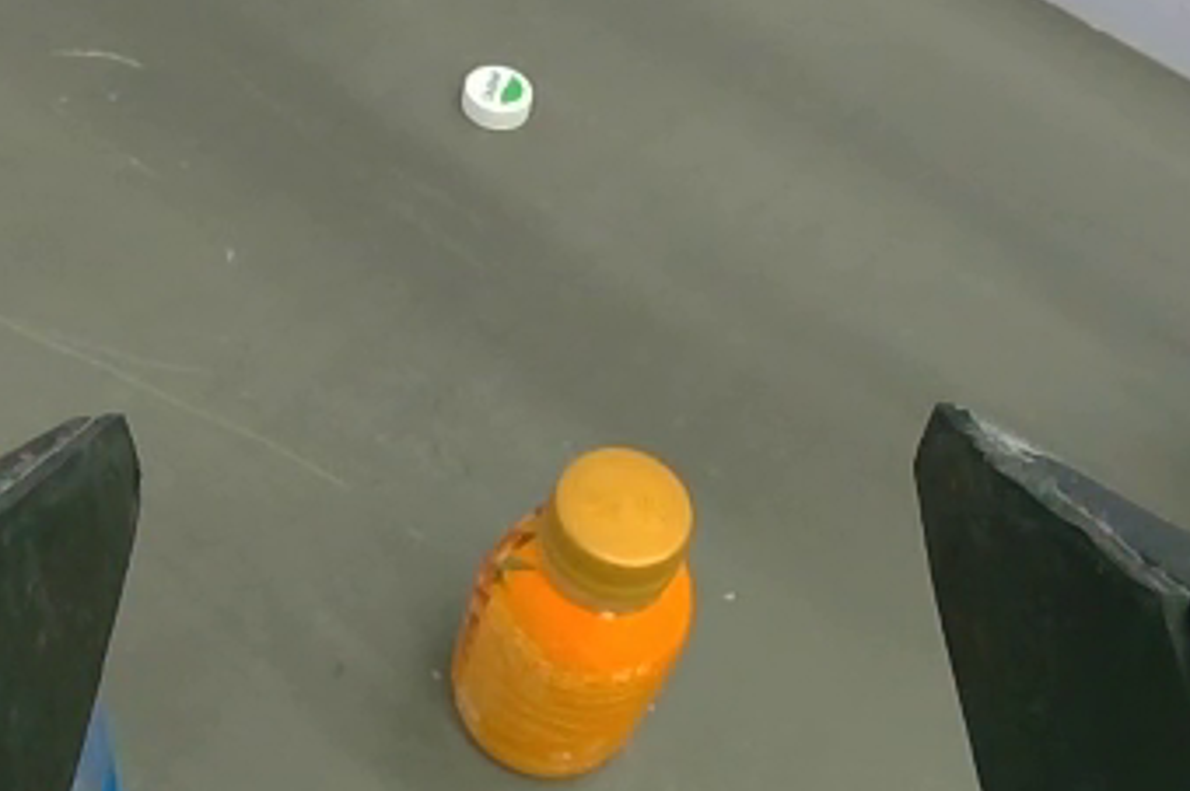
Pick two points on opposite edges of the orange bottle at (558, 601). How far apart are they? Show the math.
Real size ≈ 6.2 cm
Edge pixels: (483, 564), (677, 661)
Apparent size = sqrt((677 - 483)^2 + (661 - 564)^2) = 217 px
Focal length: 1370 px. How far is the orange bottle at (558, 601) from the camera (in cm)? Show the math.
Depth = focal length * real size / apparent size = 1370 * 6.2 / 217 = 39.1 cm
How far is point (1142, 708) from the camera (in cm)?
9.5
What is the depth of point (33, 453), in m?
0.130
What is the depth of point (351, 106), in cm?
63.2
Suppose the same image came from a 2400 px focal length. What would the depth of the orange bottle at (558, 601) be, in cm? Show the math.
Depth = focal length * real size / apparent size = 2400 * 6.2 / 217 = 68.6 cm
